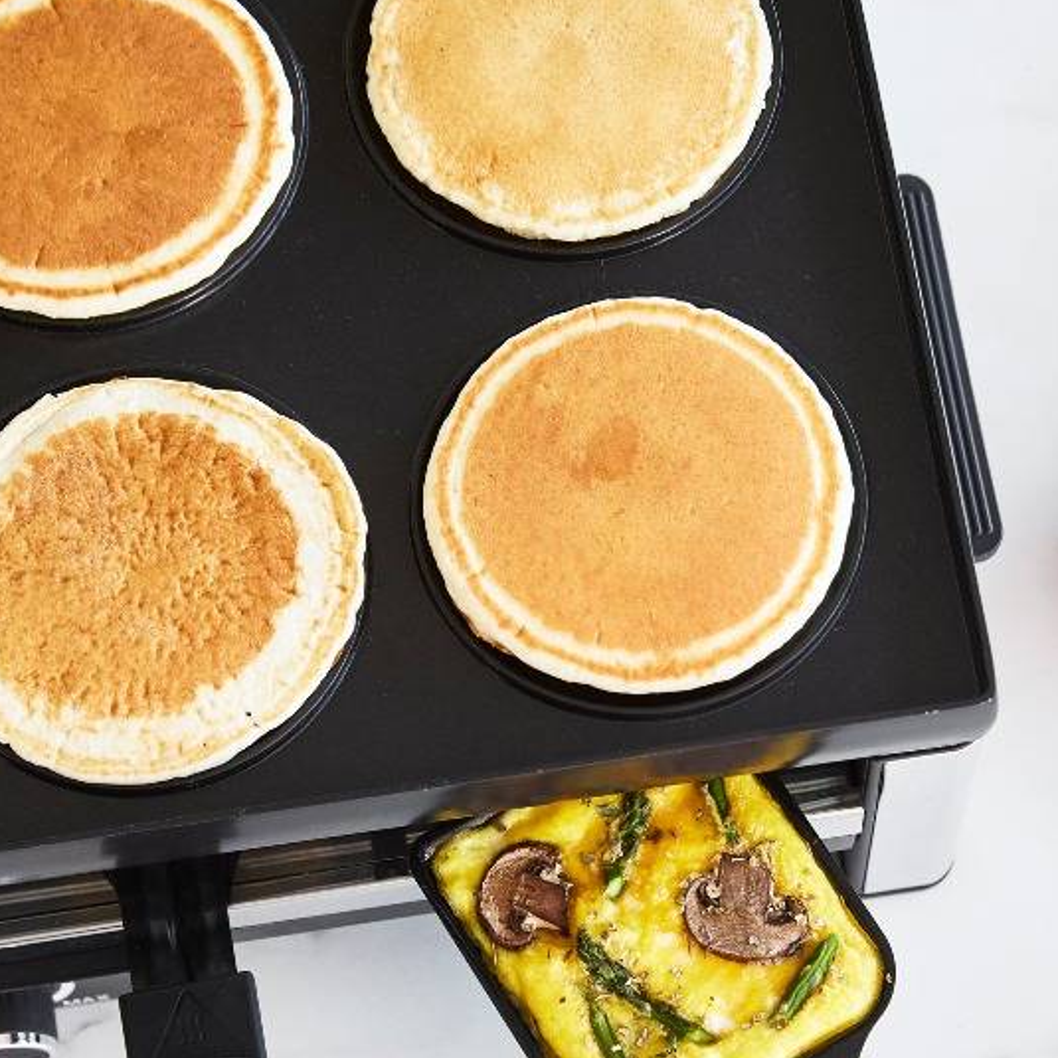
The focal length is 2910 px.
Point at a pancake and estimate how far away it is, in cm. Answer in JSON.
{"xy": [141, 580], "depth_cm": 66.2}
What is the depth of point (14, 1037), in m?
0.724
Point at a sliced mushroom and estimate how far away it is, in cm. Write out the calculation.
Pixel: (742, 910)
Endpoints: (689, 884), (805, 940)
Apparent size = √((805 − 689)² + (940 − 884)²) = 129 px
Actual size ≈ 3.0 cm
Depth = focal length × actual size ÷ apparent size = 2910 × 3.0 ÷ 129 = 67.7 cm
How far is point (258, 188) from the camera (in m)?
0.677
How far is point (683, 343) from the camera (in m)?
0.666
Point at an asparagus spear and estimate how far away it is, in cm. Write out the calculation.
Pixel: (635, 991)
Endpoints: (576, 944), (710, 1045)
Apparent size = √((710 − 576)² + (1045 − 944)²) = 168 px
Actual size ≈ 3.8 cm
Depth = focal length × actual size ÷ apparent size = 2910 × 3.8 ÷ 168 = 65.8 cm
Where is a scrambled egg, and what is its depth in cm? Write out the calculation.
Pixel: (667, 956)
Endpoints: (434, 861), (849, 1027)
Apparent size = √((849 − 434)² + (1027 − 861)²) = 447 px
Actual size ≈ 10.3 cm
Depth = focal length × actual size ÷ apparent size = 2910 × 10.3 ÷ 447 = 67.1 cm
